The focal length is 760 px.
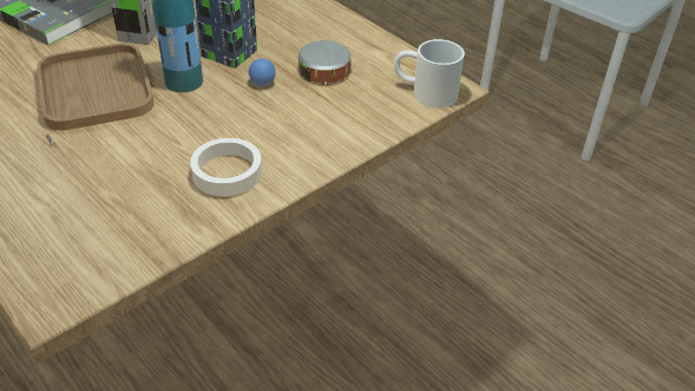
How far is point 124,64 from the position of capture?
4.030 ft

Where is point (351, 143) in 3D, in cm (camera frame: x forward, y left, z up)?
(109.8, -0.5, 7.6)

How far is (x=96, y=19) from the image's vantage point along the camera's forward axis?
52.42 inches

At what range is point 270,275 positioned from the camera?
1.883 metres

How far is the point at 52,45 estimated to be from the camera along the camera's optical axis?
1.270 m

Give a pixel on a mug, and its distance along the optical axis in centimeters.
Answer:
(434, 77), 113.0 centimeters

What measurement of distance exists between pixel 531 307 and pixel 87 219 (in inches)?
46.53

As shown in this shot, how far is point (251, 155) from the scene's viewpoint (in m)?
1.047

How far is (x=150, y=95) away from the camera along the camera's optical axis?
3.758ft

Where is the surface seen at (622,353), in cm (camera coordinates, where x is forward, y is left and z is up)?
(173.6, -63.2, -36.4)

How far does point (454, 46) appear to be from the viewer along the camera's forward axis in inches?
45.55

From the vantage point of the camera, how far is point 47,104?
1144 mm

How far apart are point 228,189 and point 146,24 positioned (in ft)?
1.362

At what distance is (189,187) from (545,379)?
3.343 ft

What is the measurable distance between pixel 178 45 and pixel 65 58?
0.762 feet

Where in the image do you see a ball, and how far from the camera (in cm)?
(262, 72), 116.8 cm
